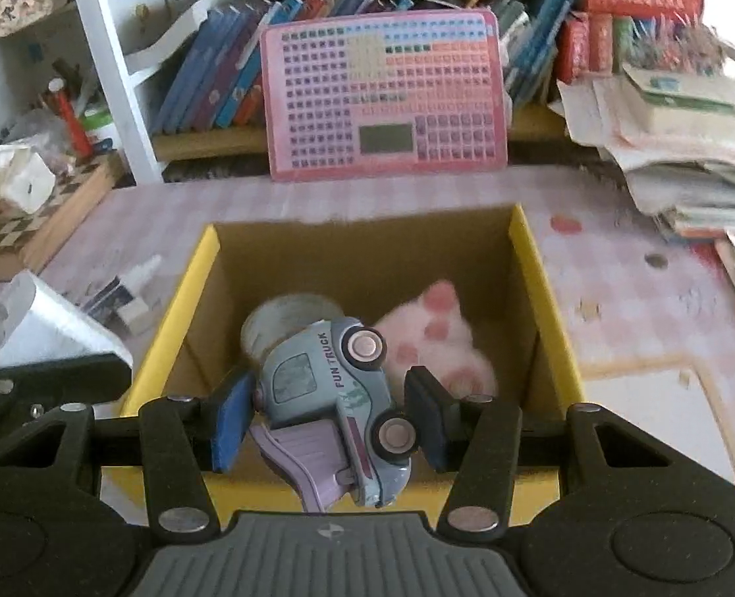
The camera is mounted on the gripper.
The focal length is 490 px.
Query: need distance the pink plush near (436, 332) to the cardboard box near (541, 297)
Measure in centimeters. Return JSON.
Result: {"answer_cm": 7.5}
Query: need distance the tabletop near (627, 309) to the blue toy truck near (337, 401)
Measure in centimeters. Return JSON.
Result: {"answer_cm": 38.2}
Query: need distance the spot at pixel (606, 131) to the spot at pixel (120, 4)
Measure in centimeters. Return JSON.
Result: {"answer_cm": 69.5}
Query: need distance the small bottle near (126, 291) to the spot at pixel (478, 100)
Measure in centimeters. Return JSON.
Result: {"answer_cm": 47.9}
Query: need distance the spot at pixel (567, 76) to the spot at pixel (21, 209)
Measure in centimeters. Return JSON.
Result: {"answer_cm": 79.8}
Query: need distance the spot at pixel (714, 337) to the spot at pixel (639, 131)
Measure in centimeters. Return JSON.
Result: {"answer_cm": 24.3}
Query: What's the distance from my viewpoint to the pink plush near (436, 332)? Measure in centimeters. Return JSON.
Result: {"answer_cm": 32.6}
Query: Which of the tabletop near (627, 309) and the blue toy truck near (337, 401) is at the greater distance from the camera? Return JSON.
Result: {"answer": "tabletop"}
